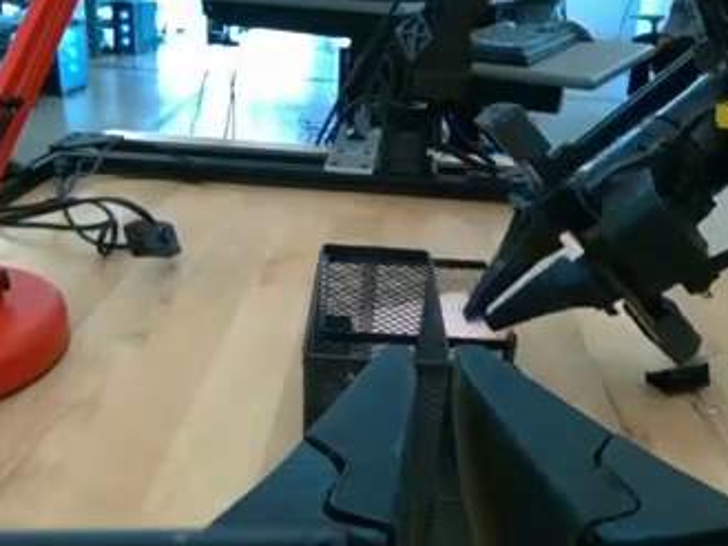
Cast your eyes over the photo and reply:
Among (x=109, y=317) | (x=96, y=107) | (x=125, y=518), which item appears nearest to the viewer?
(x=125, y=518)

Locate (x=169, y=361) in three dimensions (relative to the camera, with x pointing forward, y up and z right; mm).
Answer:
(427, -52, -116)

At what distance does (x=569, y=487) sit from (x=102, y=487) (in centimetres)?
30.9

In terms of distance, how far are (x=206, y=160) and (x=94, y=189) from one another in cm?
11.9

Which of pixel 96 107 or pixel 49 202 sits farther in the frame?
pixel 96 107

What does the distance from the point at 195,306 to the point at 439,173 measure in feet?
1.105

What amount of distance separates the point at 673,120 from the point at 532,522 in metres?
0.346

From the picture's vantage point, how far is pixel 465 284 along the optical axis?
421mm

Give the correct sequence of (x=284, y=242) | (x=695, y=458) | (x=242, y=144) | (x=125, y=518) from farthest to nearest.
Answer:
(x=242, y=144), (x=284, y=242), (x=695, y=458), (x=125, y=518)

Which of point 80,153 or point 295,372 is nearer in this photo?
point 295,372

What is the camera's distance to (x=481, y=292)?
0.409 metres

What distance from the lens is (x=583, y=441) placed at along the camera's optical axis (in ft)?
0.240

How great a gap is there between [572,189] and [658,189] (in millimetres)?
44

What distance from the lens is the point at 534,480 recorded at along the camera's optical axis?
0.070 meters

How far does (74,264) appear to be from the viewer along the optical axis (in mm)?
540

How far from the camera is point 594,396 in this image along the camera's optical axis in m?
0.419

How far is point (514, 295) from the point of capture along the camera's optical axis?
0.393 meters

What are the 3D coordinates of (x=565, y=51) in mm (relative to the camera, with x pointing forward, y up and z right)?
(1292, 404, 367)

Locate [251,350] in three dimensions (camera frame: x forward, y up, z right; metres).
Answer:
(0.445, -0.047, -0.070)

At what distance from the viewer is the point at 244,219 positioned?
64.1cm

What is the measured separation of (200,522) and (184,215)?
1.243ft

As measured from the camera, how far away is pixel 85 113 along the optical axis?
3.533 metres
